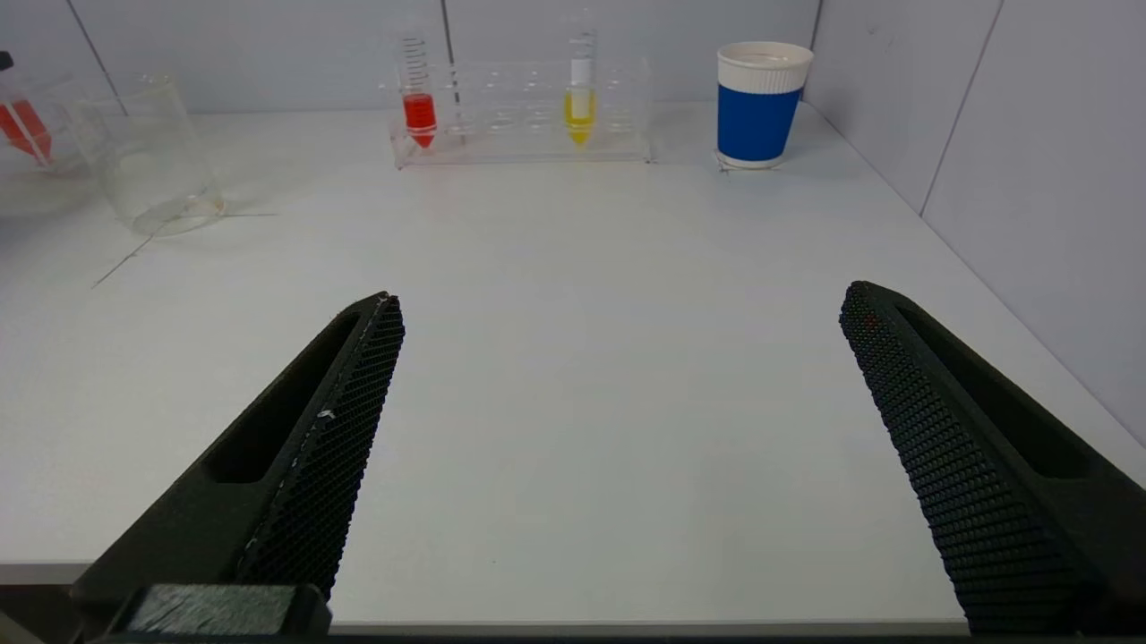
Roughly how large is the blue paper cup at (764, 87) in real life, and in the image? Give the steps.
Actual size ≈ 10.8 cm
Edges: (764, 167), (765, 42)
Apparent size = √((765 − 764)² + (167 − 42)²) = 125 px
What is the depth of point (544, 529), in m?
0.24
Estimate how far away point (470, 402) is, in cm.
30.1
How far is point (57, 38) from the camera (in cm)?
62.8
